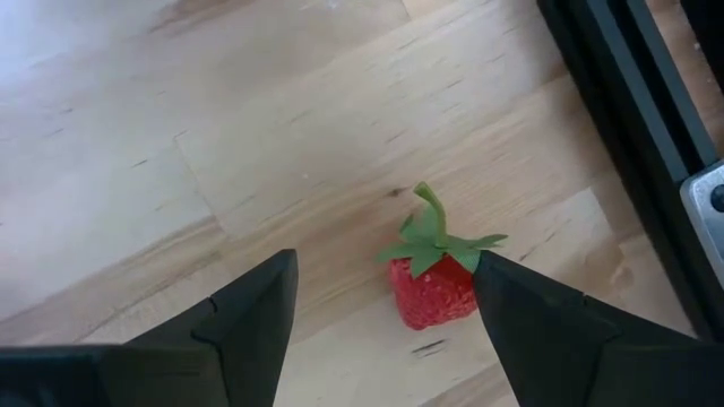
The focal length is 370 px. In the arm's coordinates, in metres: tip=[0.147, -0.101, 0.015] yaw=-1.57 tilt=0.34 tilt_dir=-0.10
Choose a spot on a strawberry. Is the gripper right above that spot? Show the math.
Strawberry: pixel (433, 260)
Where the gripper would land: (386, 251)
Error right in the picture: about 0.015 m
Error up in the picture: about -0.002 m
Picture right, in the arm's axes = (cos(yaw), sin(yaw)) = (cos(-1.57), sin(-1.57)) = (0.001, -1.000)
Picture up, in the arm's axes = (-sin(yaw), cos(yaw)) = (1.000, 0.001)
Move = error right * picture right + error up * picture up = 0.015 * (0.001, -1.000) + (-0.002) * (1.000, 0.001) = (-0.002, -0.015) m
Target = tip + move = (0.147, -0.101) + (-0.002, -0.015) = (0.145, -0.116) m
Distance to move = sqrt((-0.002)^2 + (-0.015)^2) = 0.015 m
Lined up (within 0.02 m)? 0.015 < 0.02, so yes
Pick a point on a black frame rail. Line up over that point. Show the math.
Black frame rail: pixel (617, 57)
Where the gripper would land: (386, 251)
Error right in the picture: about 0.078 m
Error up in the picture: about 0.068 m
Picture right, in the arm's axes = (cos(yaw), sin(yaw)) = (cos(-1.57), sin(-1.57)) = (0.001, -1.000)
Picture up, in the arm's axes = (-sin(yaw), cos(yaw)) = (1.000, 0.001)
Move = error right * picture right + error up * picture up = 0.078 * (0.001, -1.000) + 0.068 * (1.000, 0.001) = (0.068, -0.078) m
Target = tip + move = (0.147, -0.101) + (0.068, -0.078) = (0.215, -0.179) m
Distance to move = sqrt(0.068^2 + (-0.078)^2) = 0.103 m
Lined up before the move (within 0.02 m)? 0.103 >= 0.02, so no
